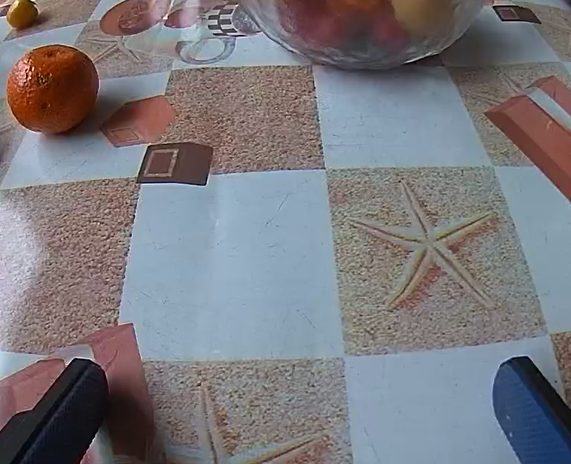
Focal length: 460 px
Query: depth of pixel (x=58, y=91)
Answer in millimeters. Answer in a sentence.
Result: Pixel (x=58, y=91) sits 153 millimeters from the camera.
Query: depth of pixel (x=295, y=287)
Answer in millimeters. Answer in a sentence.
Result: Pixel (x=295, y=287) sits 129 millimeters from the camera.
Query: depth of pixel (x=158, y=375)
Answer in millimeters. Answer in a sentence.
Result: Pixel (x=158, y=375) sits 114 millimeters from the camera.
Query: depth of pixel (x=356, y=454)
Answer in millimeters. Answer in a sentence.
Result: Pixel (x=356, y=454) sits 101 millimeters from the camera.
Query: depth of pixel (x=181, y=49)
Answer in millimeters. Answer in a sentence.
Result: Pixel (x=181, y=49) sits 205 millimeters from the camera.
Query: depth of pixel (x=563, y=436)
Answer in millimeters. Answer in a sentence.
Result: Pixel (x=563, y=436) sits 69 millimeters from the camera.
